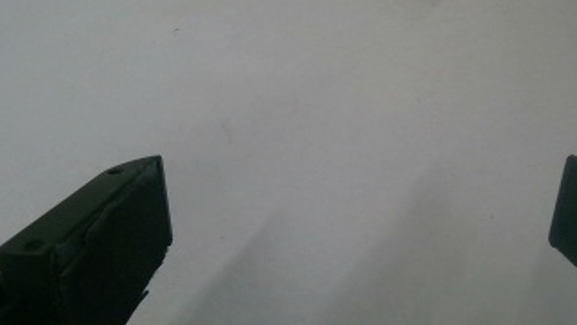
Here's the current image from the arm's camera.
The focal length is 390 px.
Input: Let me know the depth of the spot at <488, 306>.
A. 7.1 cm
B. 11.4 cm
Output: B.
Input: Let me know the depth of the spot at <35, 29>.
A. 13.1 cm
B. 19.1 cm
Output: B.
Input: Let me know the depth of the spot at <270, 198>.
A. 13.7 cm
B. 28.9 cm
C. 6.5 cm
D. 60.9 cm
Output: A.
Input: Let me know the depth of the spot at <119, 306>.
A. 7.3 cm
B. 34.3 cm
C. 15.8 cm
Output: A.
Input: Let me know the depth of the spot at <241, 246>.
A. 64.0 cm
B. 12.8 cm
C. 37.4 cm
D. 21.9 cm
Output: B.
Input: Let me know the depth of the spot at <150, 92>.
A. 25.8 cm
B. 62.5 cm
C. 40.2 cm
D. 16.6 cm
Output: D.
